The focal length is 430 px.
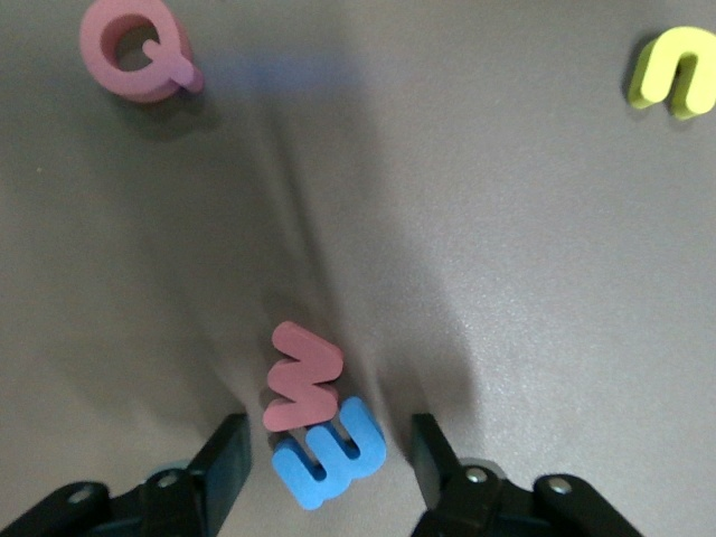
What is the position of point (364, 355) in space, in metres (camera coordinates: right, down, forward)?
(0.001, 0.029, 0.150)

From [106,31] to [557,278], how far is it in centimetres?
16.9

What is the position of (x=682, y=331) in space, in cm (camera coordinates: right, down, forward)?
(11.1, 2.1, 14.8)

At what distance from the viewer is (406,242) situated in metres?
0.15

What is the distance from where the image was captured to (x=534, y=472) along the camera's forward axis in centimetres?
15.1

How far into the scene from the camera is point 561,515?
94 millimetres

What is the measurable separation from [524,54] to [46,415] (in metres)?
0.21

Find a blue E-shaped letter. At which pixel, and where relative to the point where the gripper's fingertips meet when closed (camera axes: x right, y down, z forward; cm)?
(330, 454), offset (0.1, 0.2, -1.9)

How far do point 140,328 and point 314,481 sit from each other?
80 millimetres

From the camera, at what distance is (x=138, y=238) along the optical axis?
0.485 ft

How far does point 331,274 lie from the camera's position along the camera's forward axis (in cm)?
14.8

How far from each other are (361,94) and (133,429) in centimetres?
14.1

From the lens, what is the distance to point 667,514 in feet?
0.50

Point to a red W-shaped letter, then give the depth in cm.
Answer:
(300,375), 14.4 cm

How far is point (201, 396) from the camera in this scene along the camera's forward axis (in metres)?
0.15

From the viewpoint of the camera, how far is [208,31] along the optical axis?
144 mm
